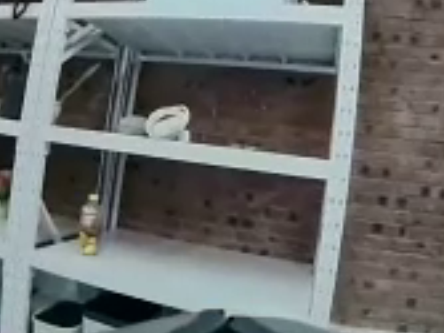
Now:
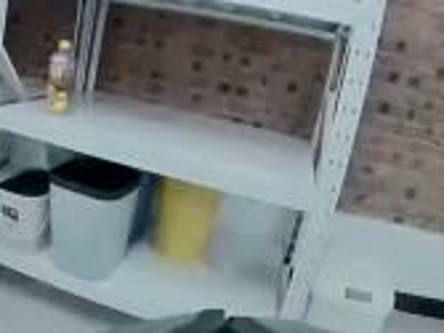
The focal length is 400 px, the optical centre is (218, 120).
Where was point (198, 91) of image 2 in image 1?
[208, 225]
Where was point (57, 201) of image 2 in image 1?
[88, 331]
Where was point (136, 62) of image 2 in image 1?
[153, 200]
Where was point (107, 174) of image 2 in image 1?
[132, 309]
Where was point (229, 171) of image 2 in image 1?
[235, 304]
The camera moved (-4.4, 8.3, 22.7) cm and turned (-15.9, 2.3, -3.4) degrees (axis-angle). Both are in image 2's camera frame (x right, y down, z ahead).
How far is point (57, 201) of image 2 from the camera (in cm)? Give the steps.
In image 1: (88, 331)
Lens distortion: too large to triangulate
Estimated depth ≈ 100.9 cm
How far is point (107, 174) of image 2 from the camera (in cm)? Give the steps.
In image 1: (132, 309)
Lens distortion: too large to triangulate
Estimated depth ≈ 120.1 cm
